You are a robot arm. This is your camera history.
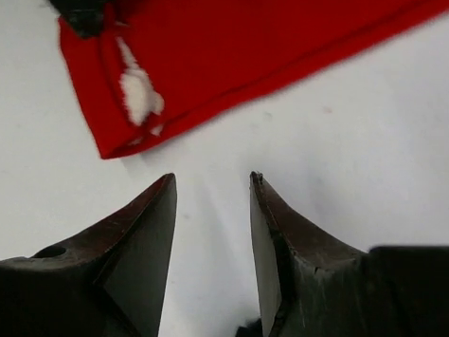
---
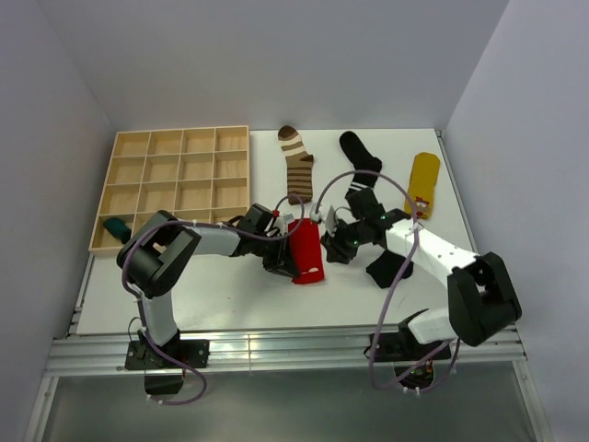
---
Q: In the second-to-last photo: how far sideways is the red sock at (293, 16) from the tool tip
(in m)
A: right: 0.039 meters
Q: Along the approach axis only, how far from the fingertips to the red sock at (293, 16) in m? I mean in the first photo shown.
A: about 0.085 meters
